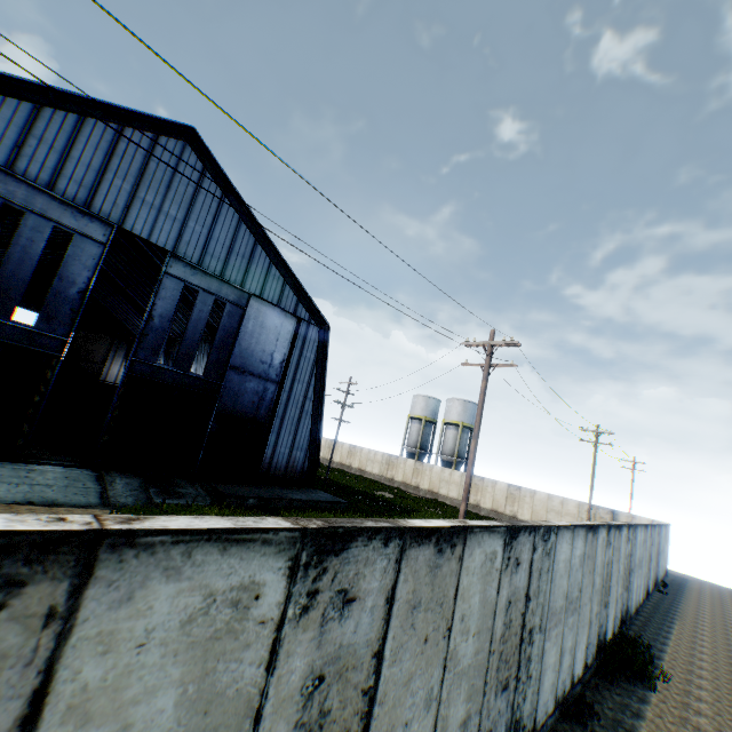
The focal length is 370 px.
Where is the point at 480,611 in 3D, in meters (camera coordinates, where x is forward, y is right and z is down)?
(4.57, 1.43, 3.06)

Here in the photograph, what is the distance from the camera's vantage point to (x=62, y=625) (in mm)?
1588

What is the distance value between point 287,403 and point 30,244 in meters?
14.1

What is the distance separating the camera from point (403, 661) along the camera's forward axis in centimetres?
341

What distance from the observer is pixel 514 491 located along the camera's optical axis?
34.9 meters

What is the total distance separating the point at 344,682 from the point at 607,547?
10.6m

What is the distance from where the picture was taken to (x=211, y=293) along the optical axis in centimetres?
1948

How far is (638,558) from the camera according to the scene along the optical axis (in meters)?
15.2

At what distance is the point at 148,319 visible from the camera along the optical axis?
17375 mm

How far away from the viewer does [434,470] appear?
41.0 meters

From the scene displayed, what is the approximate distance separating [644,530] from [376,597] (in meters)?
18.9

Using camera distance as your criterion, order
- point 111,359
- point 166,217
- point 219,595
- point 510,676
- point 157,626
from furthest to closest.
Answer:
point 111,359 > point 166,217 > point 510,676 > point 219,595 > point 157,626

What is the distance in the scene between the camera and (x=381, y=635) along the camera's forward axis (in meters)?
3.17

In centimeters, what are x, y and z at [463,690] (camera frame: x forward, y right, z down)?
(430, 115, 381)

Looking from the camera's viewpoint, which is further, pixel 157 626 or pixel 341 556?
pixel 341 556

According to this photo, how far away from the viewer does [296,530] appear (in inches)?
97.7

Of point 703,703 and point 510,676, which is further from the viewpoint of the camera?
point 703,703

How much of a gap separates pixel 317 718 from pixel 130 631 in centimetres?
174

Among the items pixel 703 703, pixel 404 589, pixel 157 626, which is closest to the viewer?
pixel 157 626

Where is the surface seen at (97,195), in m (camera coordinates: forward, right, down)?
(15.98, -11.71, -7.46)

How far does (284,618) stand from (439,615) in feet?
7.12

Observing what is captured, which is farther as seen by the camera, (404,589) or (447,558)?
(447,558)

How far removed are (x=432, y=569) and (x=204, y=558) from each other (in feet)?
8.31
